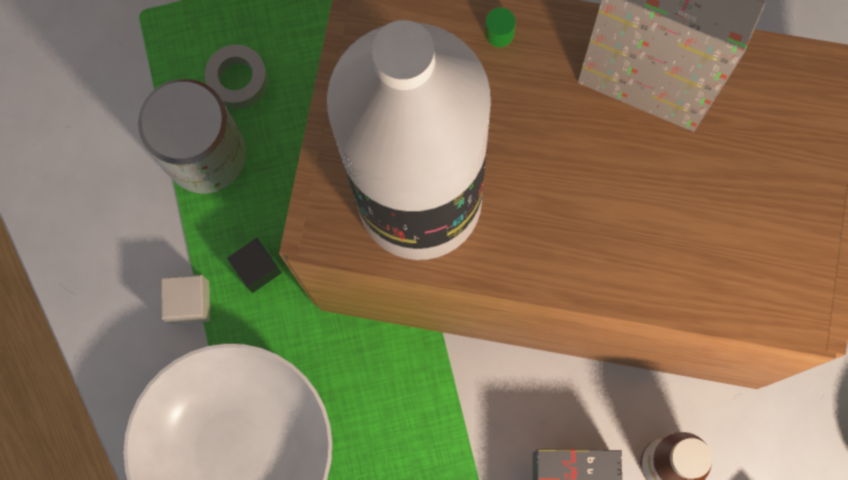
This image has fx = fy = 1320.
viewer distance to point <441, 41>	68.7 cm
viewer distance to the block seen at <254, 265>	114.5 cm
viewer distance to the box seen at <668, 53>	83.0 cm
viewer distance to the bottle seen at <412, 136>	67.8 cm
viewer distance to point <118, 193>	119.6 cm
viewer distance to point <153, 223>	119.0 cm
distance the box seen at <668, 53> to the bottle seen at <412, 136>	22.9 cm
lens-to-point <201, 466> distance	114.0 cm
